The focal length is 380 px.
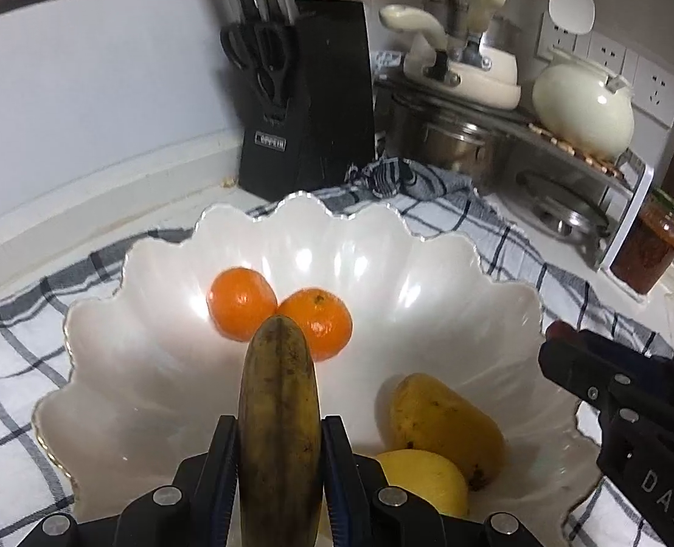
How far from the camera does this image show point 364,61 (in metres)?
0.363

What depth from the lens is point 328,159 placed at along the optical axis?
40.1 cm

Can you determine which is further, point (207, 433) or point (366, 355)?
point (366, 355)

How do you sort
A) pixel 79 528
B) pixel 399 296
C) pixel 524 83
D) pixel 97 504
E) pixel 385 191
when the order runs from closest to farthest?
1. pixel 79 528
2. pixel 97 504
3. pixel 399 296
4. pixel 385 191
5. pixel 524 83

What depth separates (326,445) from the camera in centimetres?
9.7

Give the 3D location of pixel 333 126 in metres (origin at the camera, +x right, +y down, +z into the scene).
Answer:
(0.001, -0.157, 0.378)

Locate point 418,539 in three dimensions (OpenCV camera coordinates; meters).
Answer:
(0.018, 0.050, 0.058)

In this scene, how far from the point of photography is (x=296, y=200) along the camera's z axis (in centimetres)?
27.0

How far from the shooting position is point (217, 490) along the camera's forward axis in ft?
0.237

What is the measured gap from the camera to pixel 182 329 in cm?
21.8

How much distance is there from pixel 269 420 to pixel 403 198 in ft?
1.306

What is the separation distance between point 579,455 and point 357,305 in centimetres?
18.0

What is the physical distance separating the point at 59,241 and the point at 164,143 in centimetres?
15.2

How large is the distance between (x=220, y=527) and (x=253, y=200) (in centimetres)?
37.5

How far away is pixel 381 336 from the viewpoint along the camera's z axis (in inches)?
10.23

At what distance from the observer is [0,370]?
0.182 m

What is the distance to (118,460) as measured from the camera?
133 millimetres

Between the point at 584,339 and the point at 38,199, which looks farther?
the point at 38,199

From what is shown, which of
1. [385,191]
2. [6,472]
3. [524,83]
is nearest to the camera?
[6,472]

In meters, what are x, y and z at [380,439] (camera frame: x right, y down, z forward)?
(0.027, 0.093, 0.198)

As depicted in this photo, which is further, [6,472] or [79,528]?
[6,472]

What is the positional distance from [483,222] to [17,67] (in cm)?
50.4

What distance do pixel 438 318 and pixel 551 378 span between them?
0.125m
